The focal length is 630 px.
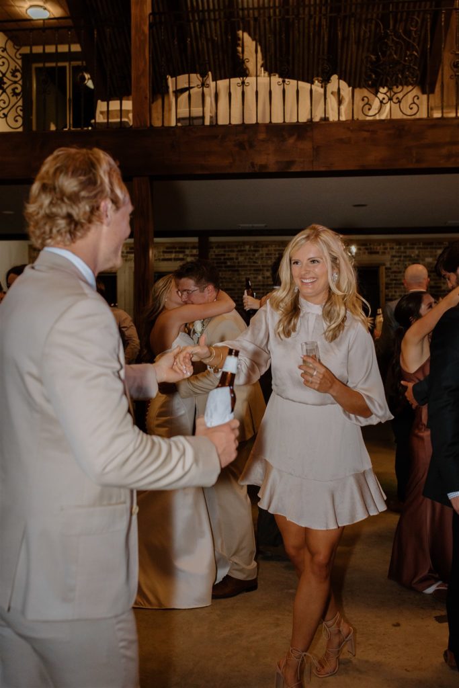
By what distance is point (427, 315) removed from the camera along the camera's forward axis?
2732 mm

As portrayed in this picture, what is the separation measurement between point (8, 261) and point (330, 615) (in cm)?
1197

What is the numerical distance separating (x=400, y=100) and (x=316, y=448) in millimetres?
5493

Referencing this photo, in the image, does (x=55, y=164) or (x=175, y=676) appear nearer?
(x=55, y=164)

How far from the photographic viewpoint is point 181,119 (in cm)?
700

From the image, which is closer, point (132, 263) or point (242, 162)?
point (242, 162)

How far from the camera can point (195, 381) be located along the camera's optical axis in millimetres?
3008

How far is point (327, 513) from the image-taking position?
2271mm

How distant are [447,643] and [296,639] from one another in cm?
92

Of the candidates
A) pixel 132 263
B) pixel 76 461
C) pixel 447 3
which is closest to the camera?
pixel 76 461

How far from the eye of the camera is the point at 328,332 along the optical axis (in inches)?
93.5

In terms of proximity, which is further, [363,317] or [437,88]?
[437,88]

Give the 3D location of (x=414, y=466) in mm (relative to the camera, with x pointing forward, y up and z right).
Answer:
(3518, -688, 1040)

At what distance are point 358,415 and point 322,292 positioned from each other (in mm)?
495

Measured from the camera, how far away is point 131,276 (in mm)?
12805

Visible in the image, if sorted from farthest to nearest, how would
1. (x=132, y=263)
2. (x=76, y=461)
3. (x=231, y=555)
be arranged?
(x=132, y=263)
(x=231, y=555)
(x=76, y=461)

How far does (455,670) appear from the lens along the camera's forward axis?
259 centimetres

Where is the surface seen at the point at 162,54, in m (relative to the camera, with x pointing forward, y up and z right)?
(7.08, 3.27, -0.76)

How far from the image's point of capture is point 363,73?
10.5 meters

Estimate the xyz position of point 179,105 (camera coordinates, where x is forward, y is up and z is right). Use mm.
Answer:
(7277, 2764, -585)

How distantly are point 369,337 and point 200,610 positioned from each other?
5.59 feet

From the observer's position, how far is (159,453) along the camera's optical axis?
1.24 metres

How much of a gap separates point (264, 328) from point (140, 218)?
430cm
